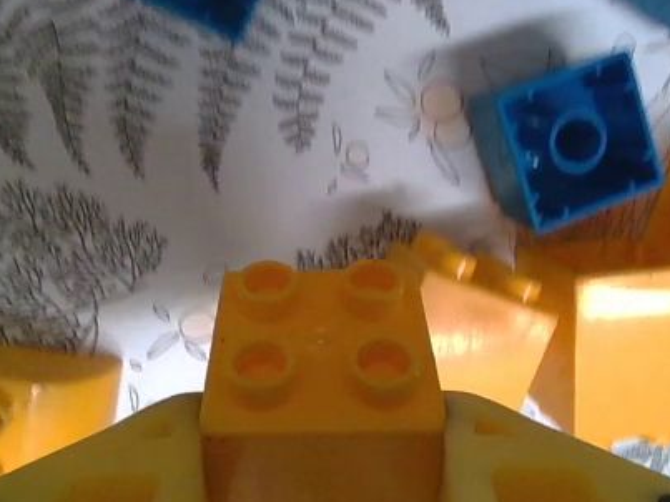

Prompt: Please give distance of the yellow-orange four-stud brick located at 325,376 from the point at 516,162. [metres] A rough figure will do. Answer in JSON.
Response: {"answer_m": 0.08}

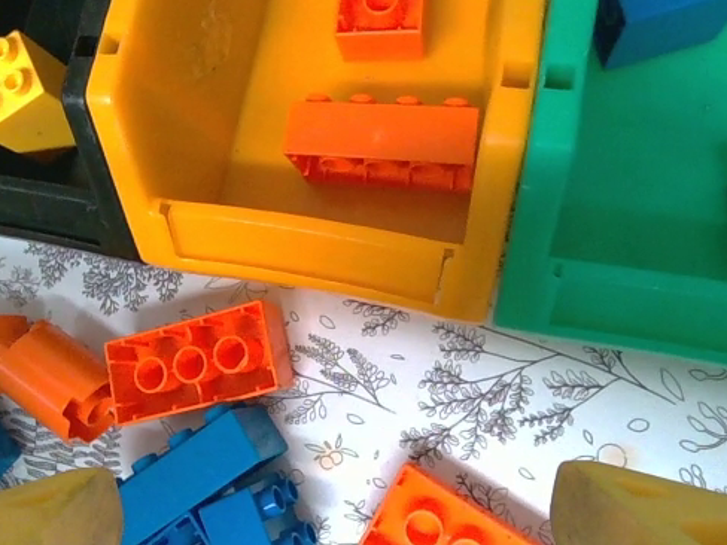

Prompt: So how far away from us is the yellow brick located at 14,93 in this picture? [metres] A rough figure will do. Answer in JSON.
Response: {"answer_m": 0.21}

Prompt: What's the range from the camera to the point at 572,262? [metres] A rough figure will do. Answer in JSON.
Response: {"answer_m": 0.16}

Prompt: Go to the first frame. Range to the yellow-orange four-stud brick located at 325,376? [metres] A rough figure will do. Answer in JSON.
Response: {"answer_m": 0.09}

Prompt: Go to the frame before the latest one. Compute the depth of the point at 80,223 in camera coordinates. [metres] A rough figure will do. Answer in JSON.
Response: {"answer_m": 0.15}

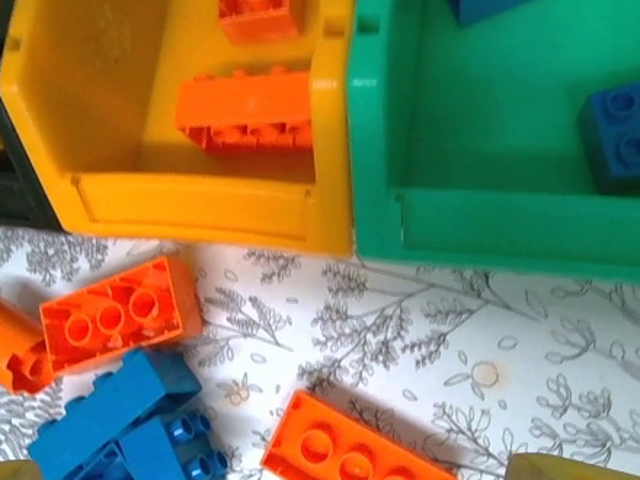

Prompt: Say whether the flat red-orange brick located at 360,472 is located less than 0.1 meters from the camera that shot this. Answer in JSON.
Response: {"answer": false}

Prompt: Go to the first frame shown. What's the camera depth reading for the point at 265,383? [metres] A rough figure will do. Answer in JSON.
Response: {"answer_m": 0.08}

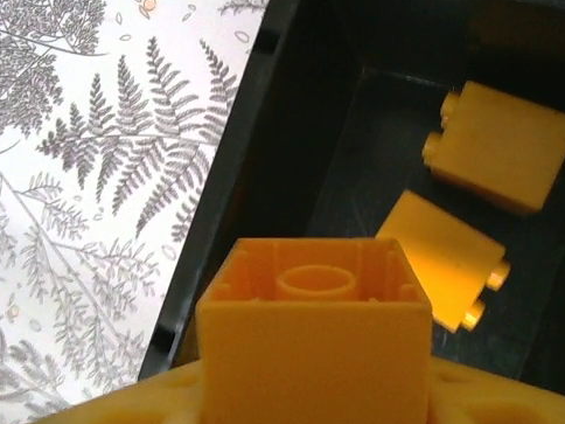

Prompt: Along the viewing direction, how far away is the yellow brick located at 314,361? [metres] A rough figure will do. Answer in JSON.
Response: {"answer_m": 0.06}

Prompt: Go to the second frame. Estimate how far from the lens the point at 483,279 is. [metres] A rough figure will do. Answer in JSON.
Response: {"answer_m": 0.17}

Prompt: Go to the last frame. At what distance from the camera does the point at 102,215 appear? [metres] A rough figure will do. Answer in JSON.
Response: {"answer_m": 0.24}

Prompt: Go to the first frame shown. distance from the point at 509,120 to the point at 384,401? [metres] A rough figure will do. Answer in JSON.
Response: {"answer_m": 0.09}

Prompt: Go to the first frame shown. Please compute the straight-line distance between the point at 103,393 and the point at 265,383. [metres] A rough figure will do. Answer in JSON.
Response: {"answer_m": 0.09}

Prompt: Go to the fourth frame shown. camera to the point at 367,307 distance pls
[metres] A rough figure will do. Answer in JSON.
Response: {"answer_m": 0.06}

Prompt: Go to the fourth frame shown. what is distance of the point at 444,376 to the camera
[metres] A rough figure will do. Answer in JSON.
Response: {"answer_m": 0.08}

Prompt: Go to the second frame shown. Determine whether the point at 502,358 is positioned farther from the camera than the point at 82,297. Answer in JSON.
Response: {"answer": false}

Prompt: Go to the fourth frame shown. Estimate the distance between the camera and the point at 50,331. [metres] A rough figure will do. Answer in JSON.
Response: {"answer_m": 0.25}

